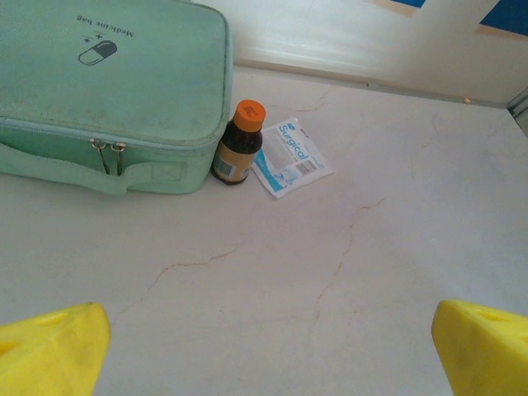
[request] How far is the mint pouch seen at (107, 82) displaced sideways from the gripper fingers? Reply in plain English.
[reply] With respect to the gripper tips, the lateral displacement of the mint pouch seen at (107, 82) is 144 mm left.
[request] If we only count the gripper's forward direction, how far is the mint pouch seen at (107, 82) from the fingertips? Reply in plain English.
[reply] In the gripper's forward direction, the gap from the tips to the mint pouch seen at (107, 82) measures 234 mm.
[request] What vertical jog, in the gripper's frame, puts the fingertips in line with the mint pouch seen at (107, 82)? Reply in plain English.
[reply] In the gripper's frame, the mint pouch seen at (107, 82)'s up/down displacement from the approach line is 40 mm up.
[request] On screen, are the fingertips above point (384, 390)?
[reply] Yes.
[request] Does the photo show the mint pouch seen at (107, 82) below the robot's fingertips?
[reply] No.
